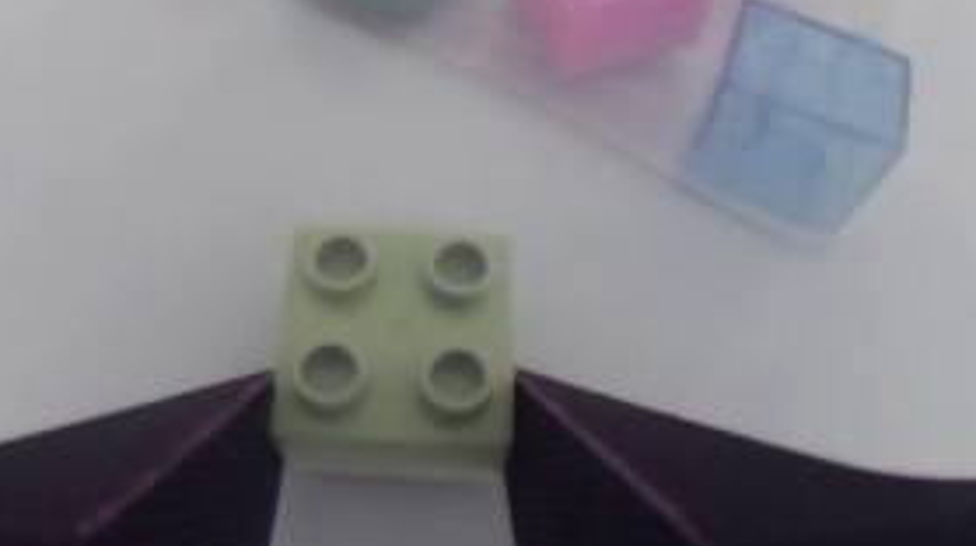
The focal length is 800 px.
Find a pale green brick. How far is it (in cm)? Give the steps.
Location: (397, 334)
Edge pixels: (388, 472), (402, 231)
Span in the image = sqrt((402 - 388)^2 + (472 - 231)^2) = 241 px
Physical span ≈ 3.3 cm
Depth = focal length * physical span / span in the image = 800 * 3.3 / 241 = 11.0 cm
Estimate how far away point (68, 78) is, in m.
0.162
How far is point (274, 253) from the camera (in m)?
0.136
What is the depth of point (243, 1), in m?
0.172
